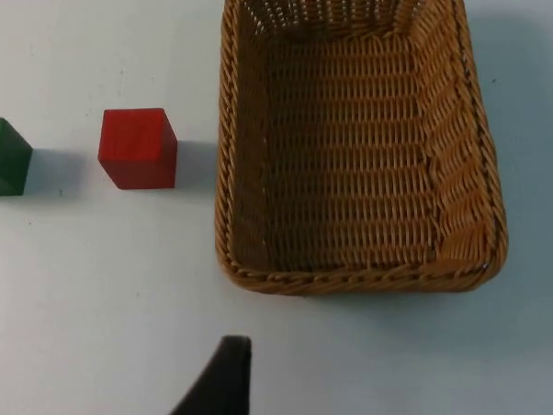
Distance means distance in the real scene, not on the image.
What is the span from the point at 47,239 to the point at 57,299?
5.6 centimetres

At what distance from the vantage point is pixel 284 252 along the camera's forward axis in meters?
0.445

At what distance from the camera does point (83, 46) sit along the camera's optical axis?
1.851ft

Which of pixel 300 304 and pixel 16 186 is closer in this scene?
pixel 300 304

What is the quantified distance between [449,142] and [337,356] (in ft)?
0.619

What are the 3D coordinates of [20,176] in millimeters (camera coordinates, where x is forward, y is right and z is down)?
(491, -223, -27)

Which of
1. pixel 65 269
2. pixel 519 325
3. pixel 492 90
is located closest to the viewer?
pixel 519 325

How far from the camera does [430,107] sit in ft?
1.579

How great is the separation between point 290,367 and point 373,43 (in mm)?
307

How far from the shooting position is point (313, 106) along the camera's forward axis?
0.504 meters

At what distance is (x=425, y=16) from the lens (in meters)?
0.504

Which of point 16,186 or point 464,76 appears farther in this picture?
point 16,186

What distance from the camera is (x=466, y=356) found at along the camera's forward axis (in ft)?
1.340

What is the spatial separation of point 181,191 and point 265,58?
0.149 metres

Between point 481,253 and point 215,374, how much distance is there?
1.024 ft

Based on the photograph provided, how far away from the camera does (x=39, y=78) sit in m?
0.550

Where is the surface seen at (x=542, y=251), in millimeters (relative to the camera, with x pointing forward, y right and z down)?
(439, 207, 34)

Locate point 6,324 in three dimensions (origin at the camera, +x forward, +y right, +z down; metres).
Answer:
(0.443, -0.213, 0.093)

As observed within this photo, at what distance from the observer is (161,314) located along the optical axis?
43.8 centimetres

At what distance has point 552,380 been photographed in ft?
1.303

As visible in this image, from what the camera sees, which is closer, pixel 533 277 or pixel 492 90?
pixel 533 277

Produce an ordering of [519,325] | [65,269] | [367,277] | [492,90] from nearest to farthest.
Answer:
[367,277]
[519,325]
[65,269]
[492,90]

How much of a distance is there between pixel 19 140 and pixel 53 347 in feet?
0.604
